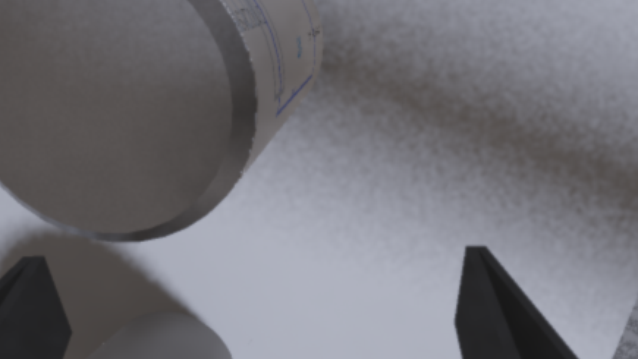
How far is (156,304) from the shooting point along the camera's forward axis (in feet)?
0.930

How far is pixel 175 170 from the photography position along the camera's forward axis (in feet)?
0.423

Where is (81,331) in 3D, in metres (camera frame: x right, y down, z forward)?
(-0.112, 0.072, 0.293)

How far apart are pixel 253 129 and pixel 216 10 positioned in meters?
0.024

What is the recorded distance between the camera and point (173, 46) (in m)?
0.121

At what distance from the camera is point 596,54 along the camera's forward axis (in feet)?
0.743

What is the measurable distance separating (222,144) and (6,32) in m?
0.047

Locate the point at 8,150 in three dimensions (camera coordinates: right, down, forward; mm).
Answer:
(-65, -6, 132)

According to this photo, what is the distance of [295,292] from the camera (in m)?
0.273

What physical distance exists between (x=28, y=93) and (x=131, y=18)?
0.028m

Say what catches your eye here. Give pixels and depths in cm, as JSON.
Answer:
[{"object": "can", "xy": [128, 73], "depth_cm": 12.4}]

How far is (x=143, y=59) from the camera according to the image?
0.122m

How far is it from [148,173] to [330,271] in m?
0.149

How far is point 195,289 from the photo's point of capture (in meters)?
0.279

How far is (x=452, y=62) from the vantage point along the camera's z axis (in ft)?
0.767
